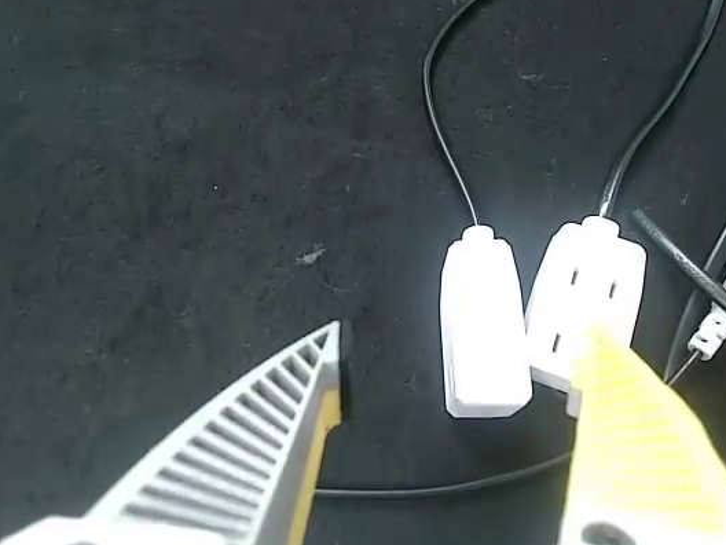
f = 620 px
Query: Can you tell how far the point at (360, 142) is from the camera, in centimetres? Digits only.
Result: 21.2
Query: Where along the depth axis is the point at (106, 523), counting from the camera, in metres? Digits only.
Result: 0.082
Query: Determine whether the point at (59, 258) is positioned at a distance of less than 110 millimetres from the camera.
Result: Nope.
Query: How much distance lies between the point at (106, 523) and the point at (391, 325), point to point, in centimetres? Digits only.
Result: 12.0
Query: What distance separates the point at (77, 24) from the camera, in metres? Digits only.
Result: 0.224
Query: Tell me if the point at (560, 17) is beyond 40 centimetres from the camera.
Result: Nope.
